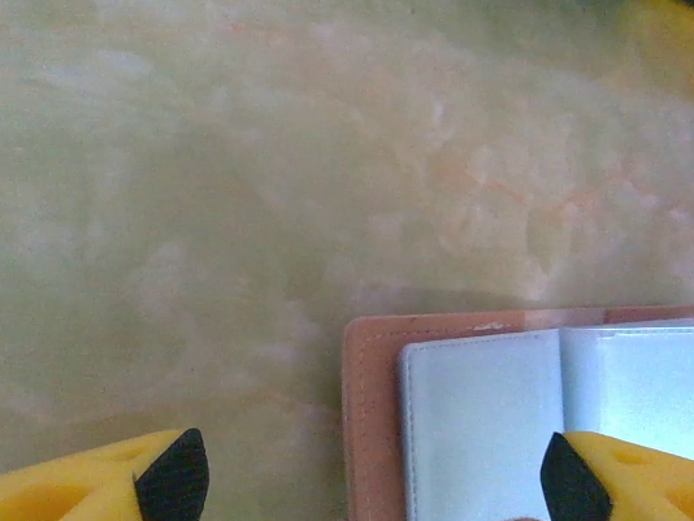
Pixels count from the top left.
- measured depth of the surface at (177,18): 10.7 centimeters
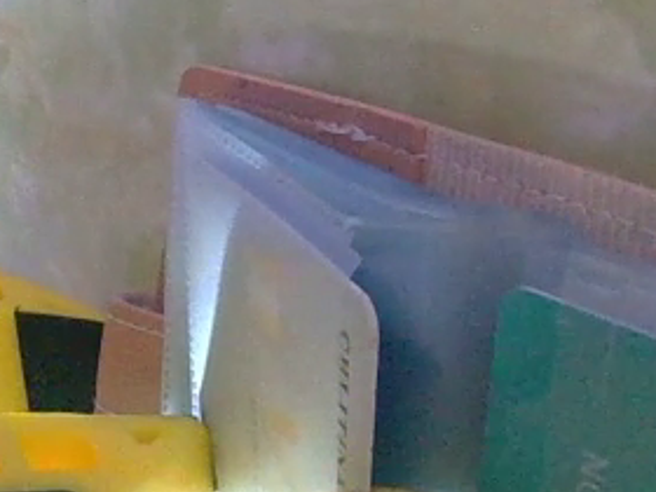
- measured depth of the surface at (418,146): 11.7 centimeters
